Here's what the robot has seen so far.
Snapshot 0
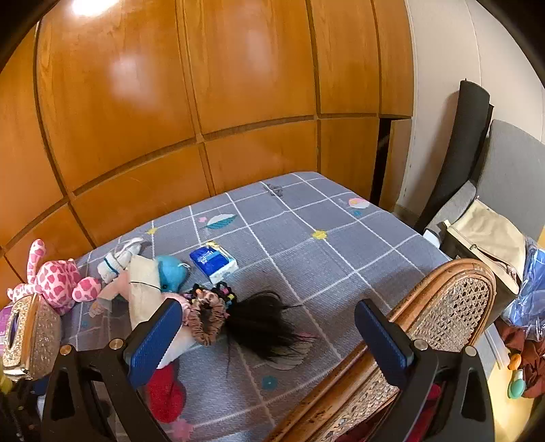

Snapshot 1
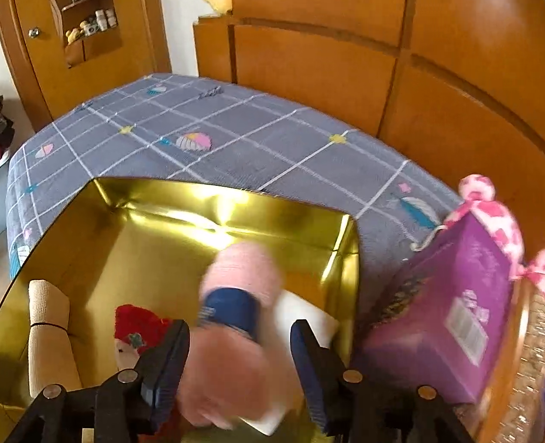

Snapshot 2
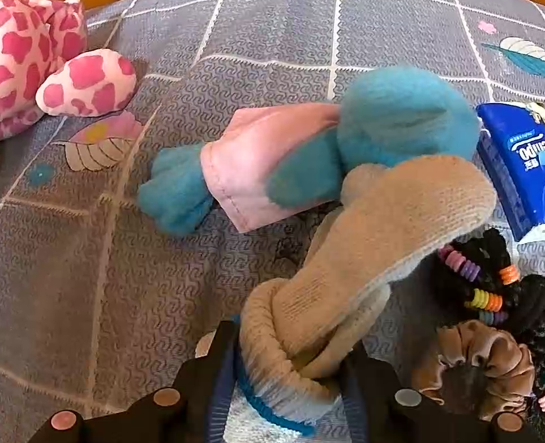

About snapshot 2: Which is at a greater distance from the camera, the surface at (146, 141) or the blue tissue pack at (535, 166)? That's the surface at (146, 141).
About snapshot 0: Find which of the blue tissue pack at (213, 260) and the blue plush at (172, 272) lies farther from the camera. The blue tissue pack, by depth.
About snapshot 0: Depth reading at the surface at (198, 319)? Roughly 24.2 centimeters.
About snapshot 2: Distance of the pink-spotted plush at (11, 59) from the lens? The depth is 15.6 centimeters.
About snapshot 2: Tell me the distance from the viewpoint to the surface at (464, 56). 20.1 centimeters, roughly.
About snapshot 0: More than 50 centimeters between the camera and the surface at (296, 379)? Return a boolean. false
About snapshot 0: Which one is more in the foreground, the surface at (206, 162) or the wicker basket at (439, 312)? The wicker basket at (439, 312) is closer to the camera.
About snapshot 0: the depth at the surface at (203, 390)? 19.3 centimeters.
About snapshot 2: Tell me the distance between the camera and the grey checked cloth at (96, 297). The depth is 15.5 centimeters.
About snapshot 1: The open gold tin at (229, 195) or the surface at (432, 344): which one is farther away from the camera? I think the open gold tin at (229, 195).
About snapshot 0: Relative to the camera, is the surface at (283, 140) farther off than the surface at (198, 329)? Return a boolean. true
